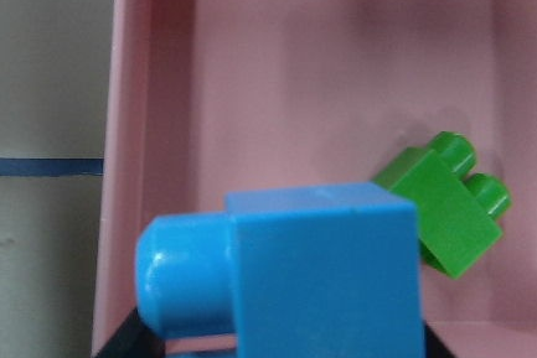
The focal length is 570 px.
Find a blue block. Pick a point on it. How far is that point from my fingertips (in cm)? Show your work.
Where the fingertips would meet: at (276, 319), depth ≈ 16.0 cm
Blue block: at (306, 271), depth ≈ 11.2 cm
Ahead = object depth − fingertip depth = 11.2 − 16.0 = -4.8 cm
Right of the fingertips ≈ 0.2 cm
Down from the fingertips ≈ -2.7 cm
Total distance = √(ahead² + right² + down²) = √((-4.8)² + 0.2² + (-2.7)²) = 5.5 cm
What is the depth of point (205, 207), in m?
0.329
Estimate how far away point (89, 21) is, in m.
0.328
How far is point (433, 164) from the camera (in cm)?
31.1
